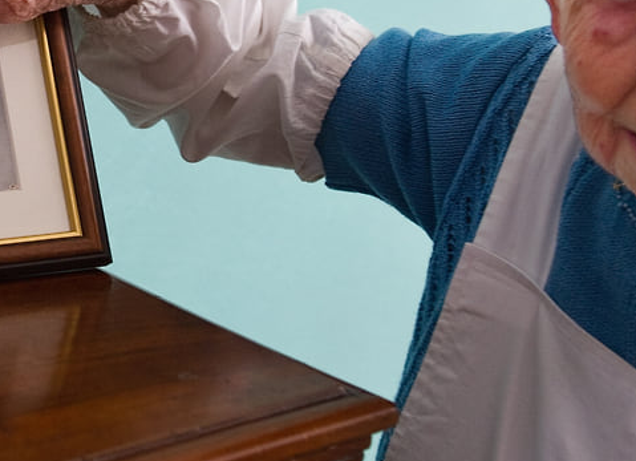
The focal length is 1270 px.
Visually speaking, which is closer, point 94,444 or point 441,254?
point 94,444

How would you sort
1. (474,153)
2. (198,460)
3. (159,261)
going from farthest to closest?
(159,261) → (474,153) → (198,460)

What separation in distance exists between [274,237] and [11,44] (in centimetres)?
71

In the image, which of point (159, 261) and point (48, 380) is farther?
point (159, 261)

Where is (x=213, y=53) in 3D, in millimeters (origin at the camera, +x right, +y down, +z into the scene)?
(-77, -130, 921)

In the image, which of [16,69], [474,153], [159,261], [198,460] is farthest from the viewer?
[159,261]

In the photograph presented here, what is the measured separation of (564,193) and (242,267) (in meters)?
0.61

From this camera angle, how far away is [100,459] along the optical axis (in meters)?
0.53

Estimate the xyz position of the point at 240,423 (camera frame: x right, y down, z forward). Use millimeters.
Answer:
(-34, 85, 572)

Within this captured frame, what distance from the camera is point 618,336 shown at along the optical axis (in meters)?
0.83

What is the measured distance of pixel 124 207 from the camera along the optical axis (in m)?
1.29

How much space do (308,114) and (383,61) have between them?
70 millimetres

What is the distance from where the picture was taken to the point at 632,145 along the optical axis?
72cm

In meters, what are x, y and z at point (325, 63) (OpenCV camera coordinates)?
(0.01, -0.13, 0.97)

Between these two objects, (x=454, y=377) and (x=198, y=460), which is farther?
(x=454, y=377)

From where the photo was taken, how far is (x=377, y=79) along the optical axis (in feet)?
3.16

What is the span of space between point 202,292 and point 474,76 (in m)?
0.54

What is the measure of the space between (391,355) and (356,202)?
23 centimetres

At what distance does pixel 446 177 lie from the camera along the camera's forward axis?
96cm

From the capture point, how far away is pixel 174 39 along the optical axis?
893 millimetres

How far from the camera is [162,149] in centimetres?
130

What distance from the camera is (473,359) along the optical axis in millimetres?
865

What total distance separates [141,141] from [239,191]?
0.15m
